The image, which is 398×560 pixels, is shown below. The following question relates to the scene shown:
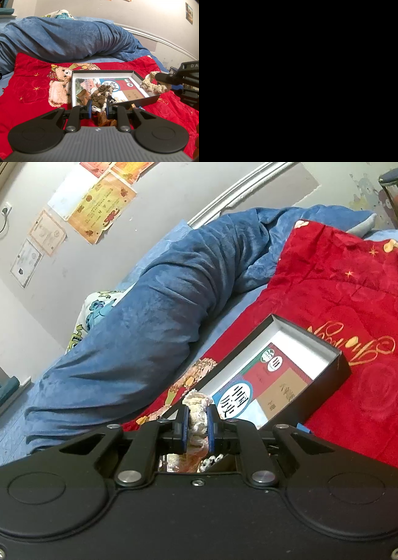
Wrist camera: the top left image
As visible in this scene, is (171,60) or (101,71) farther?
(171,60)

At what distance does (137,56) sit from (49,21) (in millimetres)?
719

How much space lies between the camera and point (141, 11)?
91.6 cm

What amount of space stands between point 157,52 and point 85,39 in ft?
4.010

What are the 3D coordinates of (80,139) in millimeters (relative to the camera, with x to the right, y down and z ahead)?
(-11, 38, 49)

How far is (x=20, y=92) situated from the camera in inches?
10.06

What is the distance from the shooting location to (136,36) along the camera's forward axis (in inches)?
42.90

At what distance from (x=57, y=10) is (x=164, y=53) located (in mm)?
1722

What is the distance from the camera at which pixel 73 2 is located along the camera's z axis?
0.835 meters

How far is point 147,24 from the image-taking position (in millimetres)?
1006

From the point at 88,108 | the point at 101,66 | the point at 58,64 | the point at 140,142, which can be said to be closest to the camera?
the point at 140,142

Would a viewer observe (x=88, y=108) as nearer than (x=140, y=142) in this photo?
No

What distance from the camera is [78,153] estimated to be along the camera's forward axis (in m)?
0.038

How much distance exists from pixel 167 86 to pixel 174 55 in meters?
1.708

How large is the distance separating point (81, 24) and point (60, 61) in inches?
10.69

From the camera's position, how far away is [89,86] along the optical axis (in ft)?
1.194

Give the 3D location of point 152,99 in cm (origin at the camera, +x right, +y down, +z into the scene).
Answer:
(20.0, 7.5, 29.4)

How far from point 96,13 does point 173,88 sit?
3.838 ft

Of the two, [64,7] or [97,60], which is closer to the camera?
[97,60]

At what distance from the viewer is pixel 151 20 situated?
96.9cm

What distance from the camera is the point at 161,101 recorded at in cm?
32.3

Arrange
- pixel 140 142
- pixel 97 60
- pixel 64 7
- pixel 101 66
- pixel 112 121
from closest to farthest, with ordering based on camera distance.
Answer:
1. pixel 140 142
2. pixel 112 121
3. pixel 101 66
4. pixel 97 60
5. pixel 64 7

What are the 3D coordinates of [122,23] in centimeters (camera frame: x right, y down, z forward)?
(31.0, -71.4, 101.4)
